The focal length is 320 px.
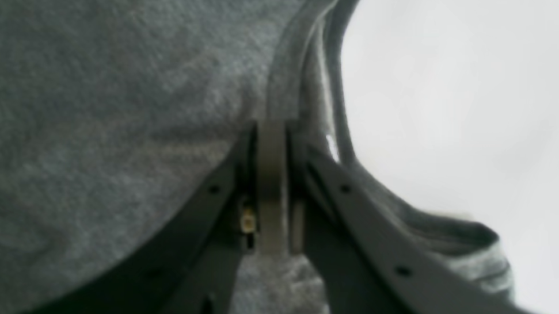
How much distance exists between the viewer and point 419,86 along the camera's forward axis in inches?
6.20

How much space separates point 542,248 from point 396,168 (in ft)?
0.283

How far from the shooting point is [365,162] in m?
0.158

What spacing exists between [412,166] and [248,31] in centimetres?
10.1

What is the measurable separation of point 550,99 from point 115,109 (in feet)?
0.682

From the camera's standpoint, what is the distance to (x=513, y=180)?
0.158 metres

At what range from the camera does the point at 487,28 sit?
0.157 m

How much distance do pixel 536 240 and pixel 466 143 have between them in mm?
62

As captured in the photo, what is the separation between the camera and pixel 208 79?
132 millimetres

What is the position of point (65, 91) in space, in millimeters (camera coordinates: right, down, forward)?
(-89, -27, 132)

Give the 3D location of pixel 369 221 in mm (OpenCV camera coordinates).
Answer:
(21, 15, 72)

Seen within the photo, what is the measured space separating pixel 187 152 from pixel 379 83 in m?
0.098

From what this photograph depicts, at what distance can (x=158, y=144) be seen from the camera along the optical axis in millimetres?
134

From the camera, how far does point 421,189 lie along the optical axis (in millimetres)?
158

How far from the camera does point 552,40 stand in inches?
6.20

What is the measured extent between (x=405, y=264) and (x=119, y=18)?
13.7 cm

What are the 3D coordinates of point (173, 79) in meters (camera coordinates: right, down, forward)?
(-0.044, -0.032, 0.132)

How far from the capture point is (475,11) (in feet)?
0.516
